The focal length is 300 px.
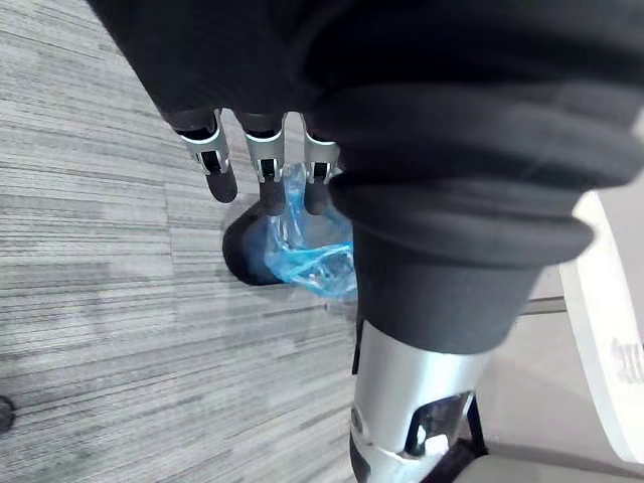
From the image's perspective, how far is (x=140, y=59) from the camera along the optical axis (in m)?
0.07

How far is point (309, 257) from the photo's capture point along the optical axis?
50.0 cm

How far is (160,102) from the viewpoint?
3.27 inches

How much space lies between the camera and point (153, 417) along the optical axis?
20.77 inches

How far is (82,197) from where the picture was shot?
50.0 centimetres

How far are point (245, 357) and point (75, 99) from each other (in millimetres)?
561

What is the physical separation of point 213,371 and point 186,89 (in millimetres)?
628

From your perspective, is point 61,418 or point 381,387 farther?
point 61,418

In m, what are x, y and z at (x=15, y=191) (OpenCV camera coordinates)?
(-0.468, -0.089, 0.450)

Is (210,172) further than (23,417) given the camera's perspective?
No

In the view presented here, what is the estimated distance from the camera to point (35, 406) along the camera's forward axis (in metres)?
0.43

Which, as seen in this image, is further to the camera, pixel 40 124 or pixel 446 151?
pixel 40 124

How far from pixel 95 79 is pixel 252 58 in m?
0.67

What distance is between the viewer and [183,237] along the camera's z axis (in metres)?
0.59

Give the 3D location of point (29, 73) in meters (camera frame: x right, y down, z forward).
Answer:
(-0.479, -0.284, 0.477)

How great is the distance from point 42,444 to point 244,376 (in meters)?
0.32

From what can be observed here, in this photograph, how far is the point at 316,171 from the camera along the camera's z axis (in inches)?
6.19

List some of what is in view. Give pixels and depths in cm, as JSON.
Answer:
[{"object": "bin", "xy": [293, 252], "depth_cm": 50.9}]
